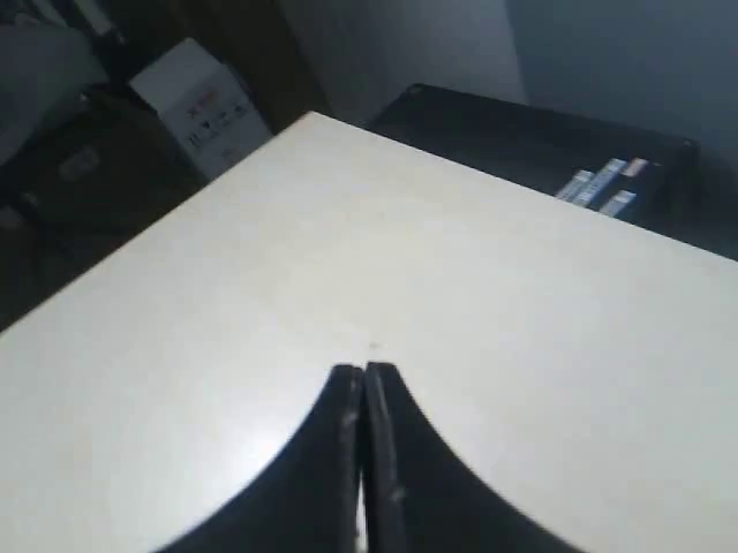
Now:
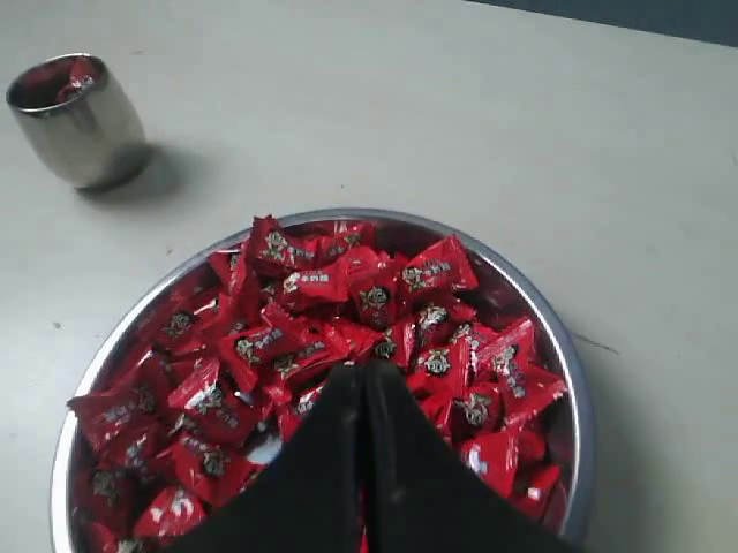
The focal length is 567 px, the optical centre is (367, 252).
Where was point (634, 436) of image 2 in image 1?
out of view
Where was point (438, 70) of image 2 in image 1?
out of view
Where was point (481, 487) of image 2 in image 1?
on the gripper
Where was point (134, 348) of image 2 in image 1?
out of view
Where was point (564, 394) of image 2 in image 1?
out of view
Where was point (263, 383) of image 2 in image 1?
out of view
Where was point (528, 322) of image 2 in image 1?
out of view
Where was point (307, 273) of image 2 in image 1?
out of view
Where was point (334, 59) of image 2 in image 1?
[660, 440]
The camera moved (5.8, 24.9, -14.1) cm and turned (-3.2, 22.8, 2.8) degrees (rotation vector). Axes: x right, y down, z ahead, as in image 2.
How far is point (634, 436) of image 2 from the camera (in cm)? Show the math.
Match in image 1: out of view, so can't triangulate
Estimated depth ~ 26.3 cm
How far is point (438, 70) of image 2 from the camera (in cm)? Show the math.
Match in image 1: out of view, so can't triangulate
Estimated depth ~ 46.9 cm
